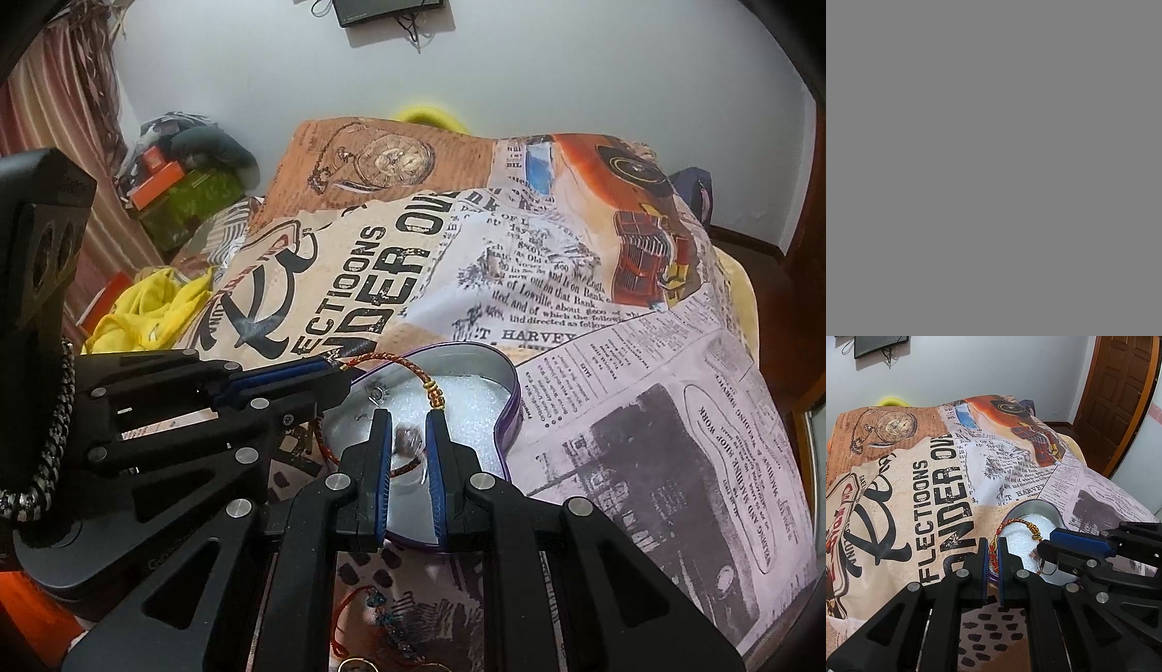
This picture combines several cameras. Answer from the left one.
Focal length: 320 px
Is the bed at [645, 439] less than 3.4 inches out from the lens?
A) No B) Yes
A)
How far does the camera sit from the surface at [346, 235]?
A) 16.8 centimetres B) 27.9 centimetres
B)
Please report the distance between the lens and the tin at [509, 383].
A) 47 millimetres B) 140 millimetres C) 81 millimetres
B)
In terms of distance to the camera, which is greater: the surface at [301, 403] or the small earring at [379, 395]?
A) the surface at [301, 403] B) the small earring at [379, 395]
B)
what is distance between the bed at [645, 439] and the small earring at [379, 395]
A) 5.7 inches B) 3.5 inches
A)
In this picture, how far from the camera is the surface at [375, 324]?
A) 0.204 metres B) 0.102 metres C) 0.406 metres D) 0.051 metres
A)
